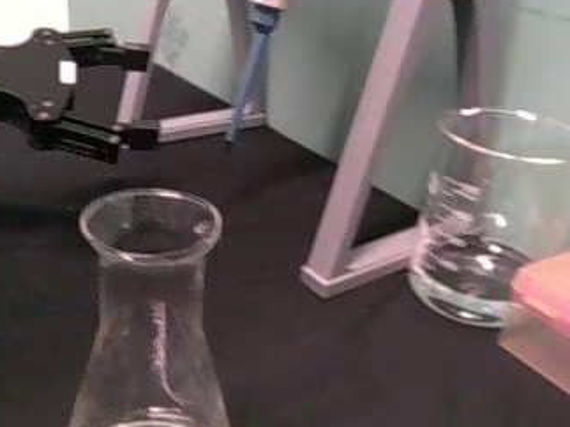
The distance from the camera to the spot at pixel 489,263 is 43 cm.
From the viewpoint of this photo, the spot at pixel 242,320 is 43 cm away.
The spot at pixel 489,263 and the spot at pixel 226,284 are 17 cm apart.
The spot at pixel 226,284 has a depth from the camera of 46 cm.
